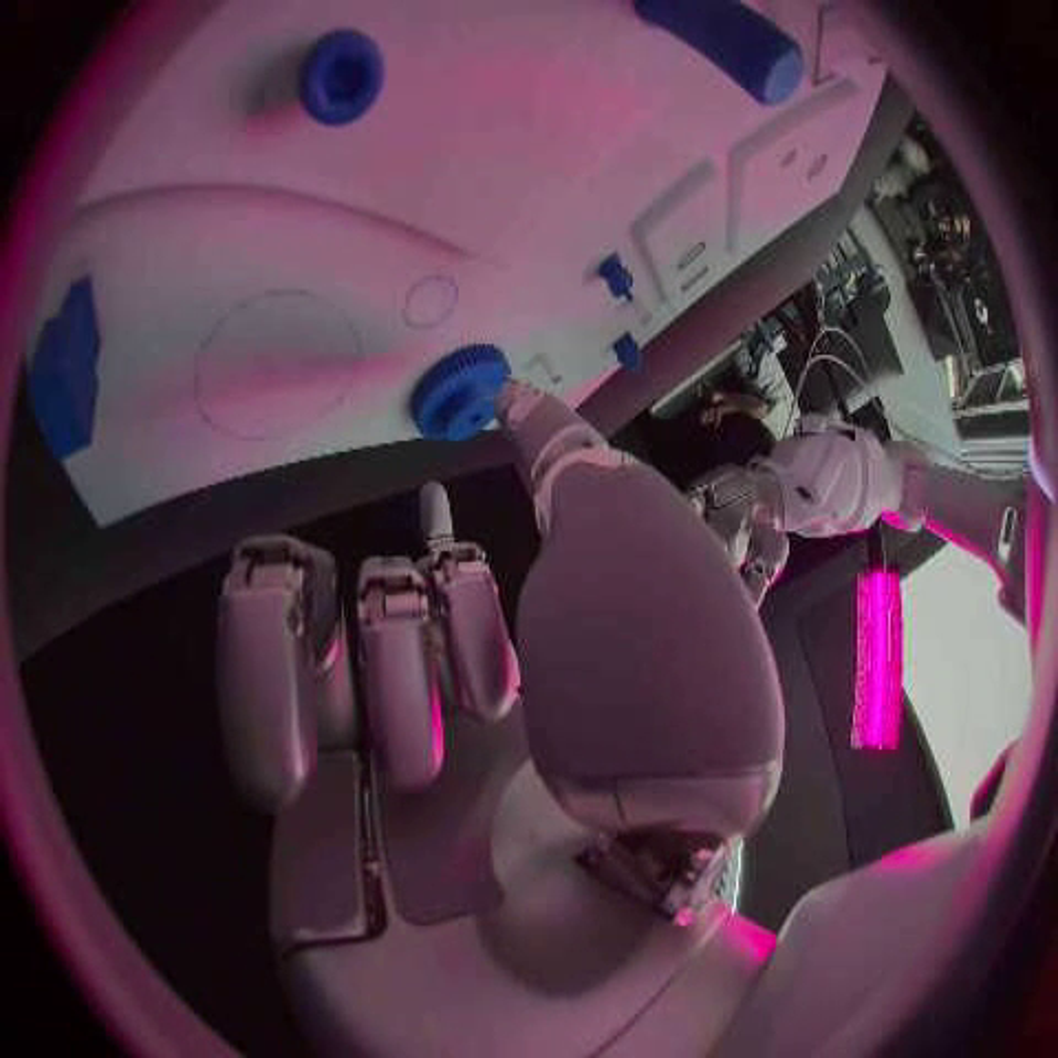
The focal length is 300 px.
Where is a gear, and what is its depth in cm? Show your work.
Location: (459, 395)
Edges: (413, 418), (510, 370)
Apparent span = √((510 - 413)² + (418 - 370)²) = 108 px
Real span ≈ 5.8 cm
Distance = focal length × real span / apparent span = 300 × 5.8 / 108 = 16.1 cm
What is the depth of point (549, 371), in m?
0.220
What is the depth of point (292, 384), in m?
0.090
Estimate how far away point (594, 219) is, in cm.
10.2
